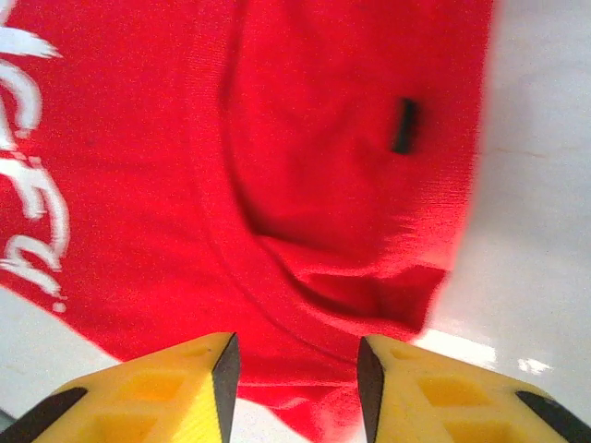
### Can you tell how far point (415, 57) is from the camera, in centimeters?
10.7

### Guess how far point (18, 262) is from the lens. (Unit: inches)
8.6

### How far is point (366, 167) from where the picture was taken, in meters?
0.119

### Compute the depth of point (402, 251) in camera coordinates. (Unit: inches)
4.4

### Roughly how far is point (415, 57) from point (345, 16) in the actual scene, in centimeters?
2.7

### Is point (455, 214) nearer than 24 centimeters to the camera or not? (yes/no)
yes

